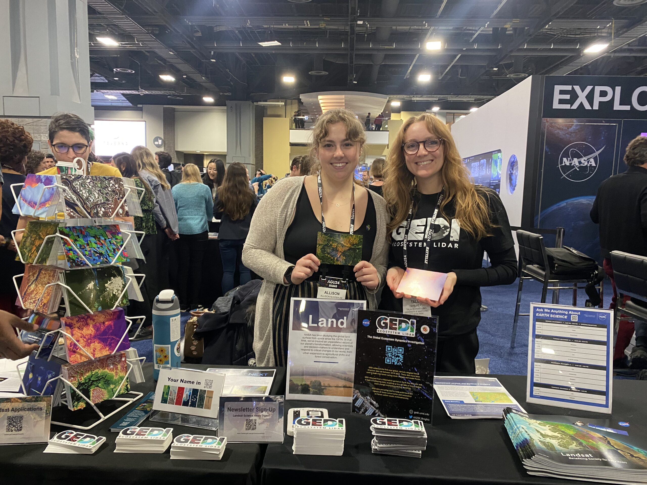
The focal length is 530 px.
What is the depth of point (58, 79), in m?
4.110
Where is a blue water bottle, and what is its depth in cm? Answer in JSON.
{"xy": [165, 332], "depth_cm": 149.2}
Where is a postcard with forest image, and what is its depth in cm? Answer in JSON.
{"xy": [339, 248], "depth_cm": 159.2}
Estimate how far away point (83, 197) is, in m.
1.280
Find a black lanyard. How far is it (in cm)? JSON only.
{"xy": [428, 232], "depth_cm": 172.6}
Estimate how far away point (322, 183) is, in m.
1.840
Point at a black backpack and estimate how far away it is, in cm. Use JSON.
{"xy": [570, 262], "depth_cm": 359.4}
